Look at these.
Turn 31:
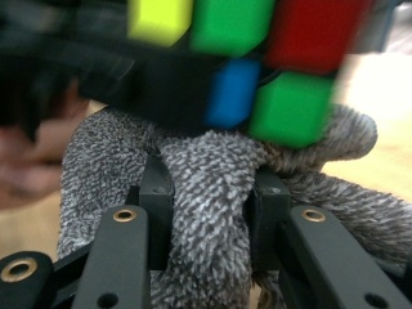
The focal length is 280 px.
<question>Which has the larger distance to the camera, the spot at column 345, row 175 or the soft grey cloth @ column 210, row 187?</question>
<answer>spot at column 345, row 175</answer>
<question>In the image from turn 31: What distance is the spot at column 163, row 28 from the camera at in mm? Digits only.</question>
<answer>68</answer>
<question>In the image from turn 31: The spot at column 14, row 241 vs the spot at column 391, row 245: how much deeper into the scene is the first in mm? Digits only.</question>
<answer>134</answer>
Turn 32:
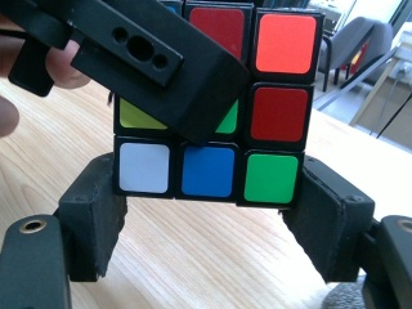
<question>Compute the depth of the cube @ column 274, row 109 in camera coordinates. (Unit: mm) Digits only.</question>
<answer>78</answer>
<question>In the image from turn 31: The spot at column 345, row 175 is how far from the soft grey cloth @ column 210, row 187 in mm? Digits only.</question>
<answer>226</answer>
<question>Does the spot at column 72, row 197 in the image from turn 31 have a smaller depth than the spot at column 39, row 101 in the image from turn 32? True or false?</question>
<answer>true</answer>
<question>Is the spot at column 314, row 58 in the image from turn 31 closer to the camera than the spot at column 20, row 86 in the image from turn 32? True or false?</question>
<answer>true</answer>
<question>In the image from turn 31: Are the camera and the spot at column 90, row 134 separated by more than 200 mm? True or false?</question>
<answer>false</answer>
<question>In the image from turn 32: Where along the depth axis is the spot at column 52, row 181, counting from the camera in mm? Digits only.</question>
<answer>213</answer>
